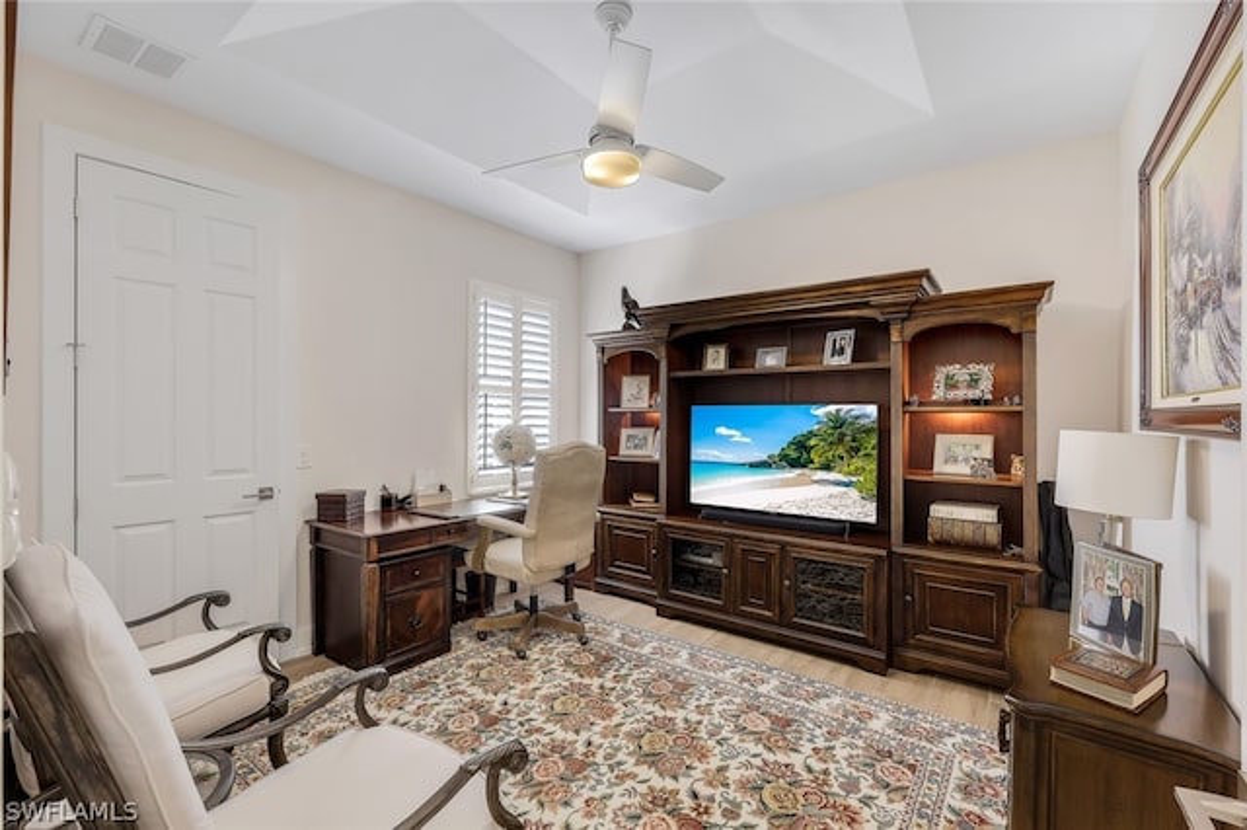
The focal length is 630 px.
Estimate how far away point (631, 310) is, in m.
4.506
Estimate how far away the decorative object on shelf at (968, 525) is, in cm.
324.2
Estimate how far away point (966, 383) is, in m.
3.396
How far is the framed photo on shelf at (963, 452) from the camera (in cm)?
340.4
